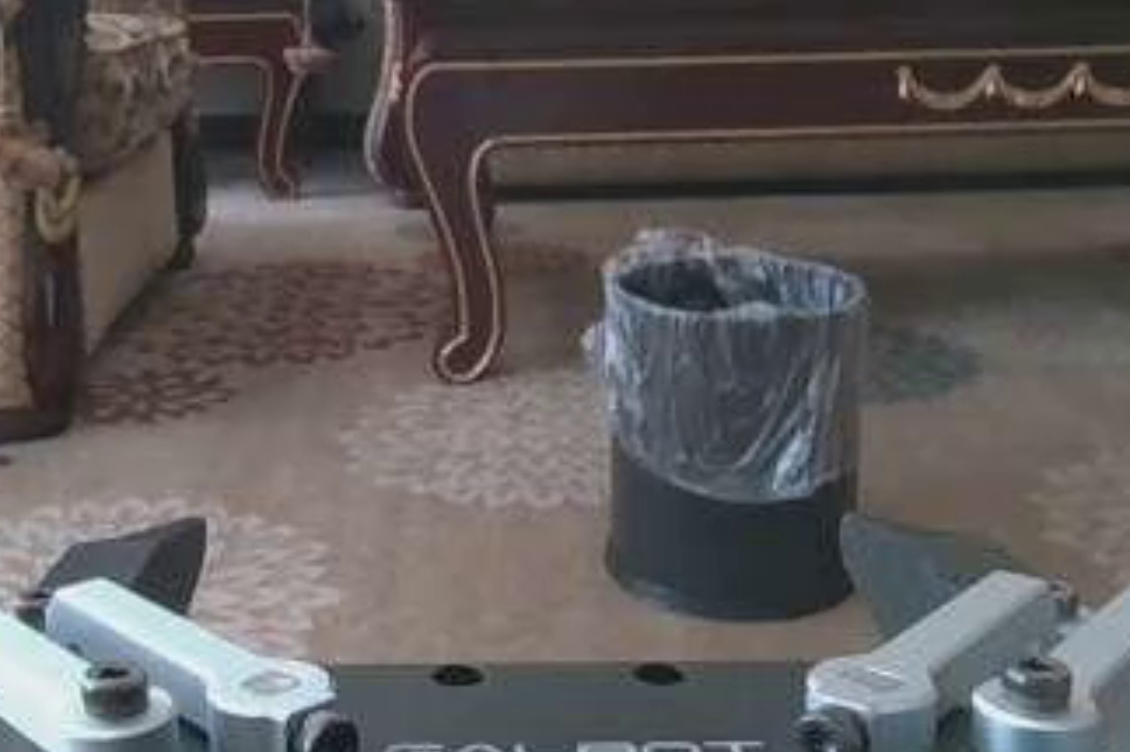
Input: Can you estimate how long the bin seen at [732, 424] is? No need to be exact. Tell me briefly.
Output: Around 13 inches, longest side.
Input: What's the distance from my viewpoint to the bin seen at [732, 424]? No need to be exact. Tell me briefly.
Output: It's roughly 43 inches from the lens.
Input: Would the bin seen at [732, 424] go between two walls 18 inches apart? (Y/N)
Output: Y
